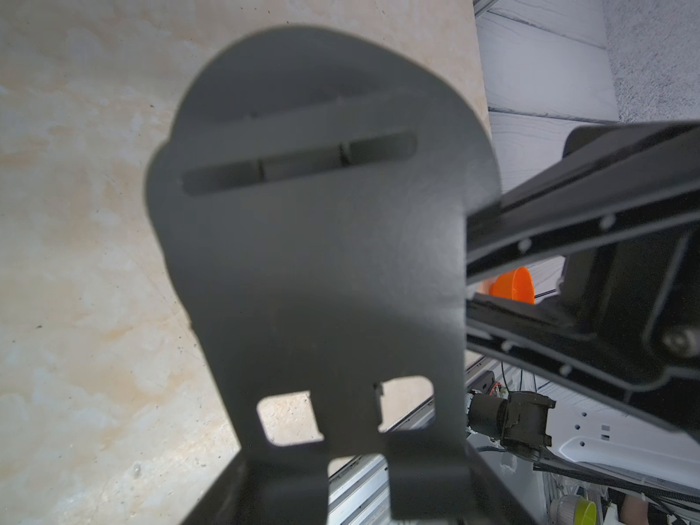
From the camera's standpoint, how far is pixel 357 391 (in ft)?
0.219

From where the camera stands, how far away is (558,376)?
0.080 m

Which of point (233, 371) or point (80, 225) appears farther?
point (80, 225)

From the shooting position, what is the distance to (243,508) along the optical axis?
6.6 cm

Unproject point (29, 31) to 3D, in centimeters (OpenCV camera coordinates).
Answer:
(-22.4, -15.0, 21.2)

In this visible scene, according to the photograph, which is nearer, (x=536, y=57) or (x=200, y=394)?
(x=200, y=394)

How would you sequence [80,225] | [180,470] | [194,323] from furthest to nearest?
[180,470] > [80,225] > [194,323]

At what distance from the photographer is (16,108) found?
203 millimetres

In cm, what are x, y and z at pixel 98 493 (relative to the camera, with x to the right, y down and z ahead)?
(-18.5, 15.8, 20.5)

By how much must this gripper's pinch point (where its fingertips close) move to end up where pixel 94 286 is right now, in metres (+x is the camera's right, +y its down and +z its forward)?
(-0.191, -0.038, 0.125)

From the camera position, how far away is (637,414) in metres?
0.070

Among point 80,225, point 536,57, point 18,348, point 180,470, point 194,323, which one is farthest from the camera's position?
point 536,57

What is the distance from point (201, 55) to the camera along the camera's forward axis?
28.5cm

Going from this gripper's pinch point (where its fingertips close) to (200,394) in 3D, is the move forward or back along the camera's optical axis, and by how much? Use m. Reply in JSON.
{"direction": "forward", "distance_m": 0.163}

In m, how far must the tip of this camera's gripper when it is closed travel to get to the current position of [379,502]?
0.373

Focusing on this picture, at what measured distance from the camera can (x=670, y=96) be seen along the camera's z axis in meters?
0.516

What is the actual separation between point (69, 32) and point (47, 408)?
25.5cm

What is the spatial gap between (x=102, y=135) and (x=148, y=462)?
0.801 feet

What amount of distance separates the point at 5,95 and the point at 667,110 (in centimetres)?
84.7

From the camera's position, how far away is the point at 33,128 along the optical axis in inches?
8.15

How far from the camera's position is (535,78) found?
2.105ft

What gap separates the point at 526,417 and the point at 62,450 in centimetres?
52.0

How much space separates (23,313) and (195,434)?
148 millimetres

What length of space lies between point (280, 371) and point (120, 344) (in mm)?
230

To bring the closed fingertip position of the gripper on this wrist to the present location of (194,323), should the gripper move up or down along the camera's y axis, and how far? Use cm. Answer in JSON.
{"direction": "up", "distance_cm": 4.3}

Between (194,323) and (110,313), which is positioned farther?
(110,313)

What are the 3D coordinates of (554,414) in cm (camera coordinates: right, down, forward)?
(28.9, 20.2, 40.8)
